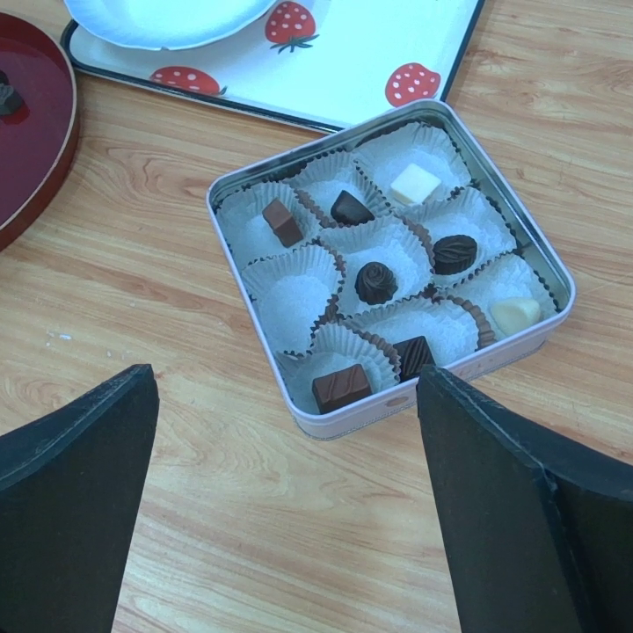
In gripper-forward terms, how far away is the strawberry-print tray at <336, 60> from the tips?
approx. 40.1 cm

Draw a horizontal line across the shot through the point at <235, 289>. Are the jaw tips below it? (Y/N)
Y

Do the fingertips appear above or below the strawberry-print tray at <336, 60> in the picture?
below

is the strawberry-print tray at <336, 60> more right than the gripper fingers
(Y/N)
Y

